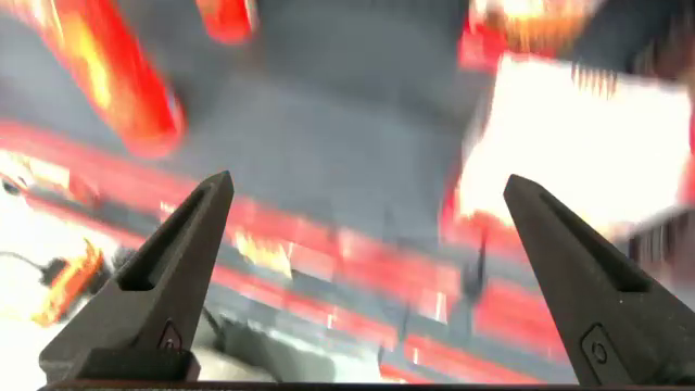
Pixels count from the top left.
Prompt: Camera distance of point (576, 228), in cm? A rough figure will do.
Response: approx. 10 cm

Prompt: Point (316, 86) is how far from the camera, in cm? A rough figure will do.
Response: approx. 41 cm

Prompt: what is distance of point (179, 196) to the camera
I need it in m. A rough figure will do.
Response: approx. 0.33 m

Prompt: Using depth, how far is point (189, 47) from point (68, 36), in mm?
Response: approx. 217 mm

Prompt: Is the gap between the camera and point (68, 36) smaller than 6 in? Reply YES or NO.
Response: NO

